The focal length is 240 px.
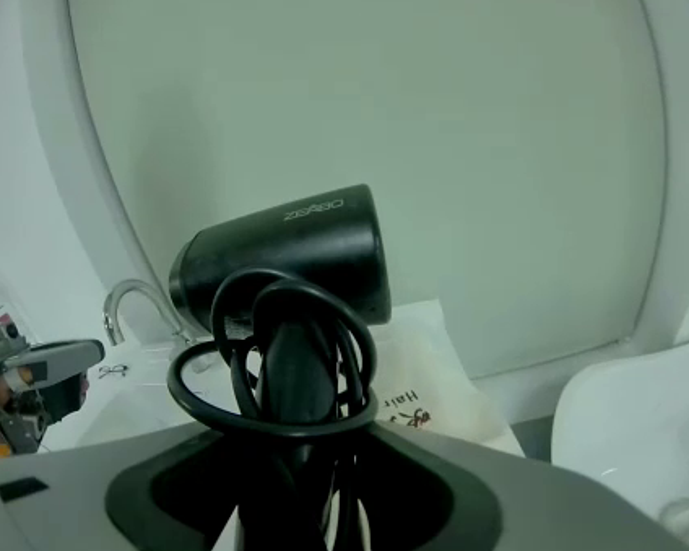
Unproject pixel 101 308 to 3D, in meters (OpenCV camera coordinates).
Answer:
(-0.679, 0.077, 0.490)

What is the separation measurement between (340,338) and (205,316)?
0.072m

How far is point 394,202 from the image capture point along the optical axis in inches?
20.07

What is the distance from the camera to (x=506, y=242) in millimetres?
526

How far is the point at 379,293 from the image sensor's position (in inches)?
4.45

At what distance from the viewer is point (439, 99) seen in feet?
1.389

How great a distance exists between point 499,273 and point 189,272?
63.6 centimetres

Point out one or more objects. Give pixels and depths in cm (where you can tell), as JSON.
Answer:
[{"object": "dryer", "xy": [290, 262], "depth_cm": 11.0}, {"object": "cord", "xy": [242, 386]}, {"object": "bag", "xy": [442, 376], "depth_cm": 29.4}]

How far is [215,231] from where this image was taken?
0.397 ft

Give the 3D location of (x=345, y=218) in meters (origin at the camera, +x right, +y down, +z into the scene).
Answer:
(0.001, -0.026, 0.114)

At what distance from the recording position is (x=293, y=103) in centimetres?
43.6

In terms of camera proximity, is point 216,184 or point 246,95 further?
point 216,184

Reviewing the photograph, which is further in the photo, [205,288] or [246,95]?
[246,95]

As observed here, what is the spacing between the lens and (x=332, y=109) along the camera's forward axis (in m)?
0.441

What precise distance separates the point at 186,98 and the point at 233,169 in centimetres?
20.7

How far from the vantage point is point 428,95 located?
42.1cm

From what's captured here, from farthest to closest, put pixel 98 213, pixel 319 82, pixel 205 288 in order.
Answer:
pixel 98 213 → pixel 319 82 → pixel 205 288

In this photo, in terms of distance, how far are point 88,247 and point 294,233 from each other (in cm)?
71.2
